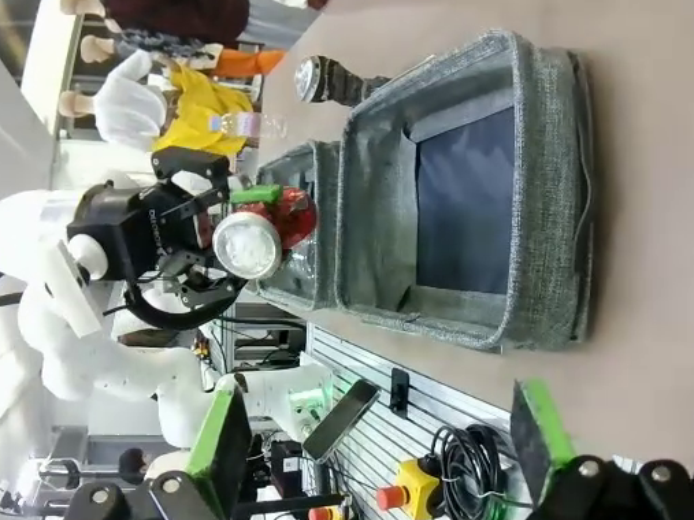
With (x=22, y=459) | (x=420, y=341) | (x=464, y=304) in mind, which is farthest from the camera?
(x=22, y=459)

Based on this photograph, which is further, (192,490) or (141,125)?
(141,125)

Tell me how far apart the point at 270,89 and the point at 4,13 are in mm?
4258

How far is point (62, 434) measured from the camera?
4.64 meters

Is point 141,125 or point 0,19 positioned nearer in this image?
point 141,125

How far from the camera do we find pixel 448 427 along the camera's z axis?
674 mm

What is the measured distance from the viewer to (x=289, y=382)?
1142mm

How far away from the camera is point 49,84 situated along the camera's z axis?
4.01 m

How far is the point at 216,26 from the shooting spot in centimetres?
193.5

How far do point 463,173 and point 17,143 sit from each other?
4537 mm

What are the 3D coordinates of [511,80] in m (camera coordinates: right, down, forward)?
(0.135, -0.150, 0.377)

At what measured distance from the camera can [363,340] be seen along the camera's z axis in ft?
2.24

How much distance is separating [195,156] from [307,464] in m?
1.06

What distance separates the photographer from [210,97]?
2513mm

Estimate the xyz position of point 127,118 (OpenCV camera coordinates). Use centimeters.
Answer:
(-111.8, -72.0, 229.4)

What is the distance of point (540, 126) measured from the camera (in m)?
0.29

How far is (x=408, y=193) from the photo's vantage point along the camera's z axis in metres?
0.55

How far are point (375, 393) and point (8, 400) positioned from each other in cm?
404.3

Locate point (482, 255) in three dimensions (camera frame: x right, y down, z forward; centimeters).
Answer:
(12.2, -0.5, 43.8)

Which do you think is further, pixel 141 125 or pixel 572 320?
pixel 141 125

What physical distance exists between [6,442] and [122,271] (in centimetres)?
402.0

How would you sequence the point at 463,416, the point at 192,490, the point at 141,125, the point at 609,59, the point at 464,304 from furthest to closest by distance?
the point at 141,125 > the point at 463,416 > the point at 464,304 > the point at 609,59 > the point at 192,490

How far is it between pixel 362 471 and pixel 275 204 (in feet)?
2.54
